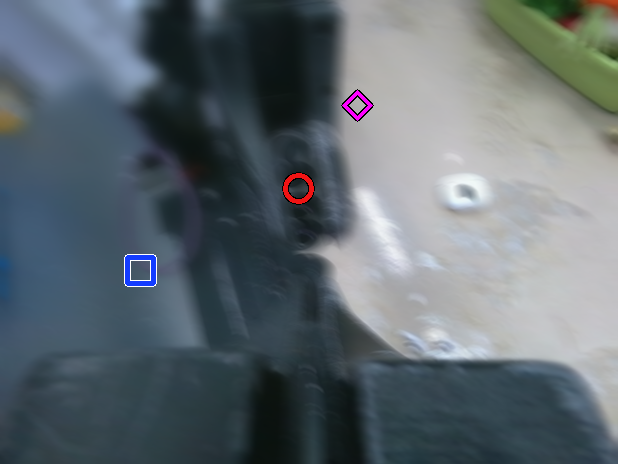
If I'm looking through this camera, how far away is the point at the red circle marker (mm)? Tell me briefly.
The depth is 207 mm.
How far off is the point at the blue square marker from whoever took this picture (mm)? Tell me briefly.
509 mm.
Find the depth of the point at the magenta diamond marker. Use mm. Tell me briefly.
Maybe 566 mm.
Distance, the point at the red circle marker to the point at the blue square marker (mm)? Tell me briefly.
Roughly 385 mm in a straight line.
